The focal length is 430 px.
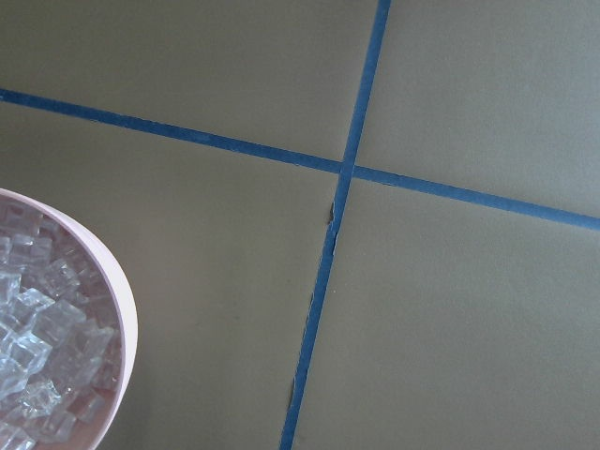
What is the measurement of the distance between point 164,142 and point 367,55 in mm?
181

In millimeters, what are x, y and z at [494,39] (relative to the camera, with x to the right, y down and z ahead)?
(159, -151, 356)

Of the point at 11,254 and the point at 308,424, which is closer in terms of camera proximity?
the point at 11,254

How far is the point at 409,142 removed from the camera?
1.176ft

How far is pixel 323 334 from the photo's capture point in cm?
36.3

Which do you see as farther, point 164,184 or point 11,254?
point 164,184

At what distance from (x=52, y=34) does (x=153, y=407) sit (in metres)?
0.32

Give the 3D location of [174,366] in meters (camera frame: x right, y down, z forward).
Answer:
(-0.105, 0.119, 0.362)

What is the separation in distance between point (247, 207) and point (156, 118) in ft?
0.34

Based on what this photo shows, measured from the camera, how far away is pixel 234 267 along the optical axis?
36.0 cm

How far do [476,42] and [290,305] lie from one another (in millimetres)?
266

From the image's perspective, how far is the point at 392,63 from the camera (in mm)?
356

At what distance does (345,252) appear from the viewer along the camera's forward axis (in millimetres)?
361

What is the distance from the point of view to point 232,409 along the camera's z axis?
363mm

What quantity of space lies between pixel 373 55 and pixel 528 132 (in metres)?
0.14

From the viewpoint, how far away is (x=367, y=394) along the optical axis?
36.4 cm

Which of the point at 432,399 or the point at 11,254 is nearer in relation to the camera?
the point at 11,254

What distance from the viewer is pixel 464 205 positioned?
1.183 feet

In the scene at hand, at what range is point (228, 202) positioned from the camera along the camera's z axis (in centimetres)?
35.8

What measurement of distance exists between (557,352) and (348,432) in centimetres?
18.9

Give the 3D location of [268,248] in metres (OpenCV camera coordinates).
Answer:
(-0.027, 0.021, 0.360)
